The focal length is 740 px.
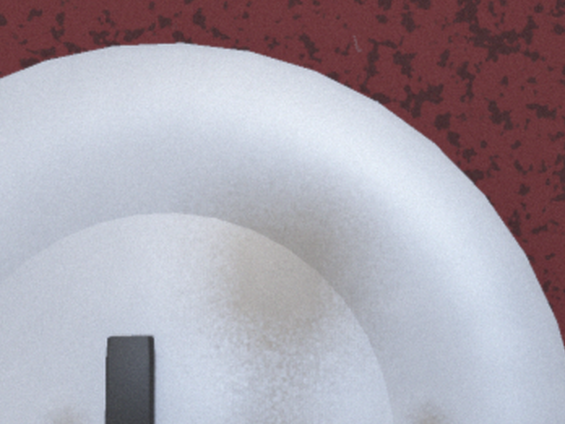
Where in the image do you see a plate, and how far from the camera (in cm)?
(255, 296), 22.7 cm

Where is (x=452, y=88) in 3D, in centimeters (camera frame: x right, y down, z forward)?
(5.5, -4.0, 24.1)

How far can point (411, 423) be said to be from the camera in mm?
221

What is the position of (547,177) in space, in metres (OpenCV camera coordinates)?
(0.085, -0.011, 0.238)

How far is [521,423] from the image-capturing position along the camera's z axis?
0.704ft

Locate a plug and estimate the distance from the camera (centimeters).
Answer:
[130,395], 21.6 centimeters

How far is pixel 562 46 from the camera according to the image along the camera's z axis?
24.3cm

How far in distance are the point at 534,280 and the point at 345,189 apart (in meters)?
0.061

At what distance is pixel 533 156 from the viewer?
238 mm

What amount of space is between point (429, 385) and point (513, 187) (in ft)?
0.225

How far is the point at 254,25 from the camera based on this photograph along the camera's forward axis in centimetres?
24.3

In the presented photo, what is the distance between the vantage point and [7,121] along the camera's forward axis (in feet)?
0.732

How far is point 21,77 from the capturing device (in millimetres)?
223

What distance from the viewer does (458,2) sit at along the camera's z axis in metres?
0.245
